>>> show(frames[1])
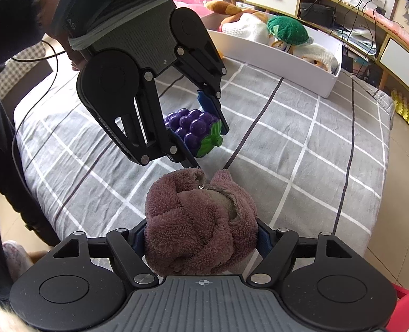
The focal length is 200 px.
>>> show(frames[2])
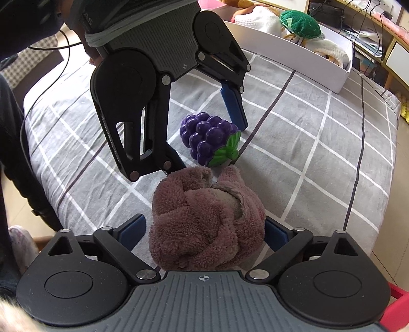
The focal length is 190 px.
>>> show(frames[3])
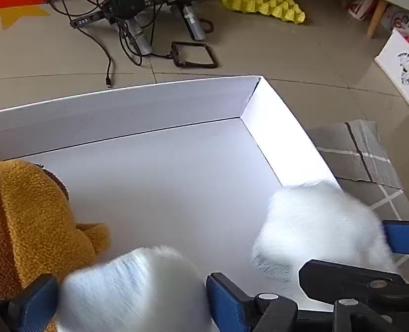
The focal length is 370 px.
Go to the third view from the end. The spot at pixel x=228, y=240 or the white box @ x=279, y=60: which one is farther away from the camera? The white box @ x=279, y=60
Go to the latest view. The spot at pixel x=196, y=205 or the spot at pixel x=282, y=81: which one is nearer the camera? The spot at pixel x=196, y=205
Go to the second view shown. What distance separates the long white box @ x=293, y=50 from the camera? 0.215 m
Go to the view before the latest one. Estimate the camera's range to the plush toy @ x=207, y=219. 0.103 m
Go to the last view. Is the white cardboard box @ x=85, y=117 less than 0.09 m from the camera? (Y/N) N
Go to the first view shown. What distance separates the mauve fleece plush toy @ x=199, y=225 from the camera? 0.101 m
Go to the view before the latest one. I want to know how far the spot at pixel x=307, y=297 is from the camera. 0.040 m
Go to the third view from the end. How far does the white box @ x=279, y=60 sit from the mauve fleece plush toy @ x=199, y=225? 0.275 m
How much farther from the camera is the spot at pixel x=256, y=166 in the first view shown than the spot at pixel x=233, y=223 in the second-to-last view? 0.088 m
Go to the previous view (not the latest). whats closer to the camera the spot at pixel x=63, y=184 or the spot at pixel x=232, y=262 The spot at pixel x=232, y=262
